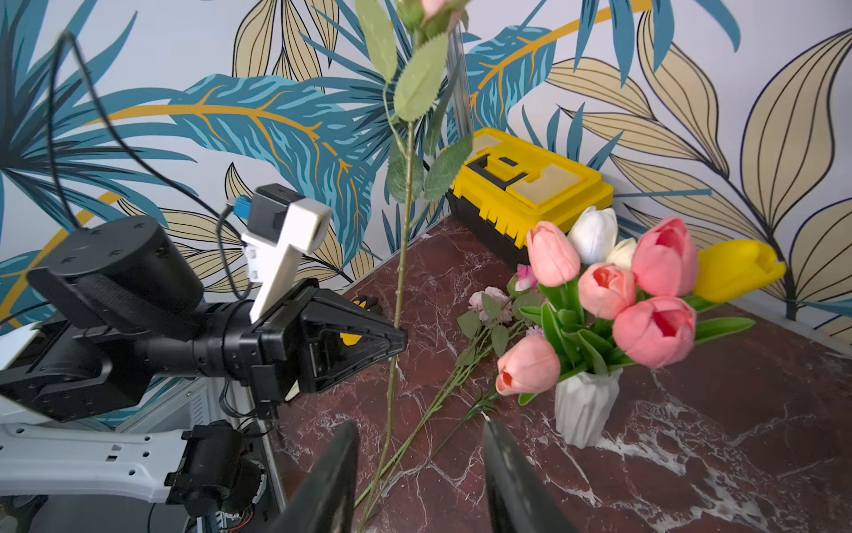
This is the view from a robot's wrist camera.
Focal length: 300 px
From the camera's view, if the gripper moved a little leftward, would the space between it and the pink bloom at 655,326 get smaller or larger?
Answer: larger
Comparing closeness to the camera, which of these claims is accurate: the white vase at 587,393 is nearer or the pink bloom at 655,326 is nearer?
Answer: the pink bloom is nearer
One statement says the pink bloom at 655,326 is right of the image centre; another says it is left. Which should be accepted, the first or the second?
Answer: the first
